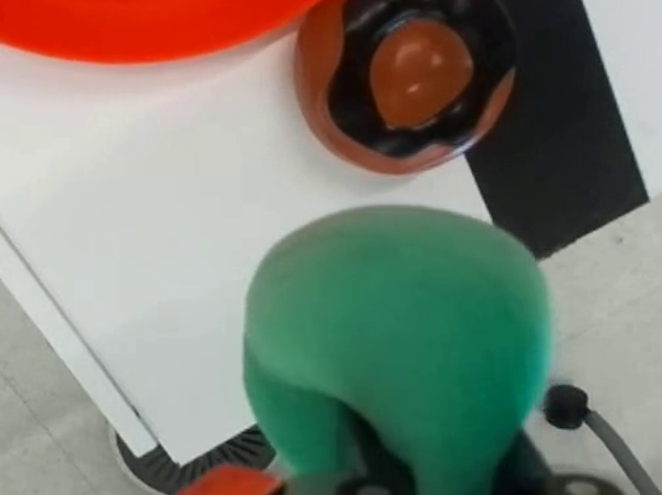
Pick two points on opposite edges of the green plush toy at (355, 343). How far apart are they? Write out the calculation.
Actual span ≈ 5.2 cm
Edges: (248, 297), (525, 417)
Span in the image = sqrt((525 - 248)^2 + (417 - 297)^2) = 302 px
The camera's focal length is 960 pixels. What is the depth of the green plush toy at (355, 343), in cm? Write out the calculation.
Distance from the camera = focal length * actual span / span in the image = 960 * 5.2 / 302 = 16.5 cm
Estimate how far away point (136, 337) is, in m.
0.306
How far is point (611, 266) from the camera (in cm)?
123.8
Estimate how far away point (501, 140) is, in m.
0.295
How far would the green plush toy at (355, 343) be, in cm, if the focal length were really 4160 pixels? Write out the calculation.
Distance from the camera = focal length * actual span / span in the image = 4160 * 5.2 / 302 = 71.6 cm
